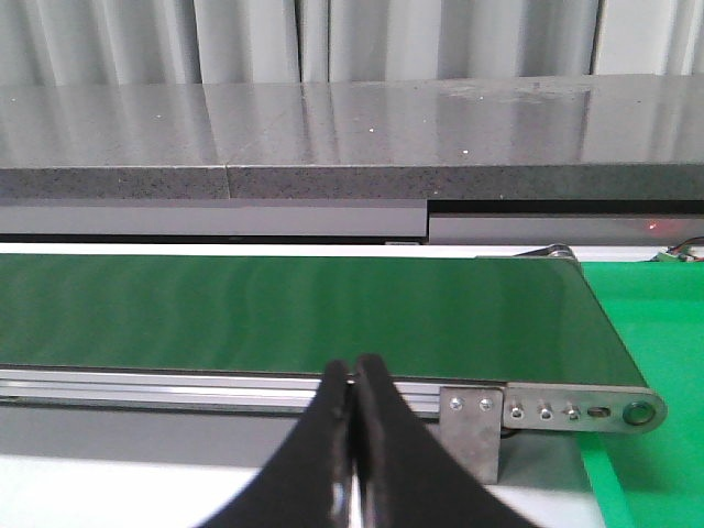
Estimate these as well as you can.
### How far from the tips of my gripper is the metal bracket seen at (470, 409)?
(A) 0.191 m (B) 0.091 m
A

